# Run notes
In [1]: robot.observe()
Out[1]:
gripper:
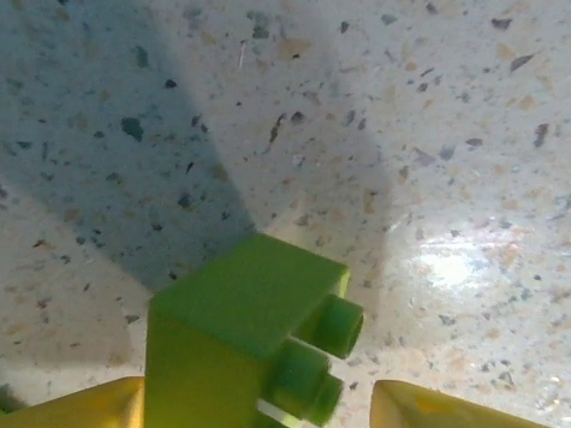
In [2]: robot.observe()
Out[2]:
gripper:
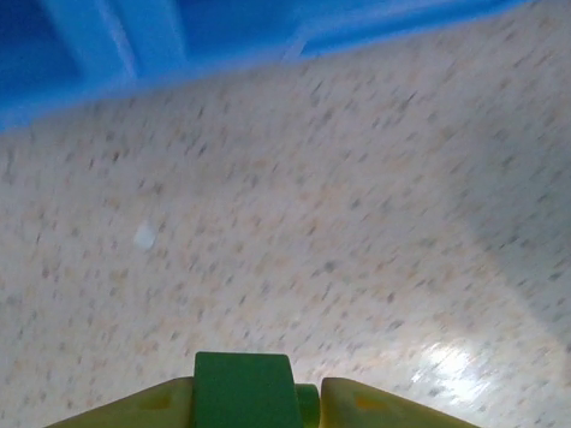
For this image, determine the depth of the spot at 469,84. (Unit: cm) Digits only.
18.4
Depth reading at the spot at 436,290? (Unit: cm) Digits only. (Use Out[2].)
19.5
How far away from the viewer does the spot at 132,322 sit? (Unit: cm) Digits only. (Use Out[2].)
17.9
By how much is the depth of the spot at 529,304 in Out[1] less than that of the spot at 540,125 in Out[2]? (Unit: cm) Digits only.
8.8
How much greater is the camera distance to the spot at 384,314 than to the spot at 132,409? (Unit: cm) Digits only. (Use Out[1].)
2.3
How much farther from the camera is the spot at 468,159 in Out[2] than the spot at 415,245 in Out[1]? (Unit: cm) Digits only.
9.4
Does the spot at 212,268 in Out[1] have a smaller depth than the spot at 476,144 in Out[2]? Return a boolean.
true
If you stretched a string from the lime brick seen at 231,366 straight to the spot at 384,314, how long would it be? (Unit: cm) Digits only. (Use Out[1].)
4.3
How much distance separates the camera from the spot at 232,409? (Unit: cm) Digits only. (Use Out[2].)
8.2
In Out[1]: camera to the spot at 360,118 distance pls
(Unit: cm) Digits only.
8.3
